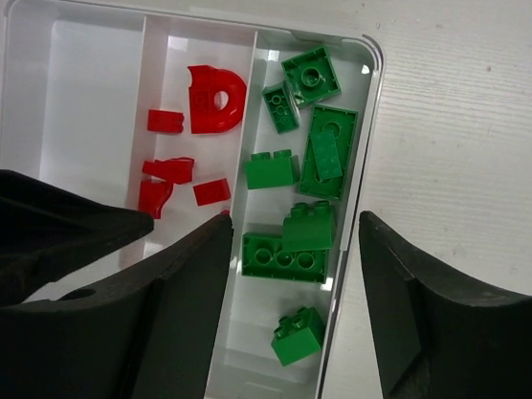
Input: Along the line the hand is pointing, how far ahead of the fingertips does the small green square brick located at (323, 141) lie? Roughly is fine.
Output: 10 centimetres
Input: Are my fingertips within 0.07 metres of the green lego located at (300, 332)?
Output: No
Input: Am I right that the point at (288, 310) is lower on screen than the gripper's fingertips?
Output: Yes
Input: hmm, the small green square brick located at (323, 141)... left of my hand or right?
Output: Right
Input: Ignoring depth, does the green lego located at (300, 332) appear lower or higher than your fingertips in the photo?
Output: Lower
